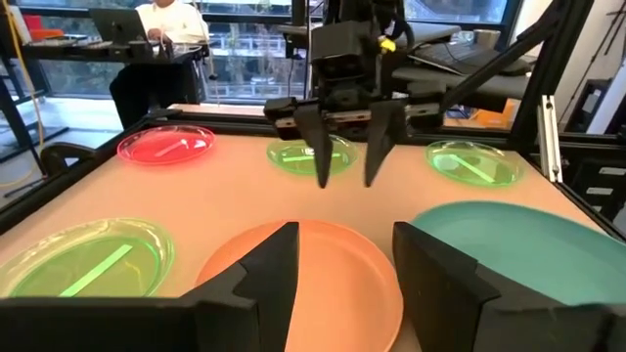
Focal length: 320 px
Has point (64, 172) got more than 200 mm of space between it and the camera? yes
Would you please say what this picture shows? The picture shows a robot workspace where black gripper fingers are held over a table set with colorful plates.
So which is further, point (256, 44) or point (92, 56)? point (256, 44)
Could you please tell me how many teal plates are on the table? There is one teal plate on the table.
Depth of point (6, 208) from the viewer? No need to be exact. roughly 384 mm
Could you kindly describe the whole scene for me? Several plates in different colors are spread over a light peach-colored tabletop, with black gripper fingers in the foreground and another black gripper hanging above the table. Behind the table, a person in a light top sits at a desk with an open laptop. Large windows and assorted equipment fill the rest of the background.
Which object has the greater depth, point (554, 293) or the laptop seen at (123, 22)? the laptop seen at (123, 22)
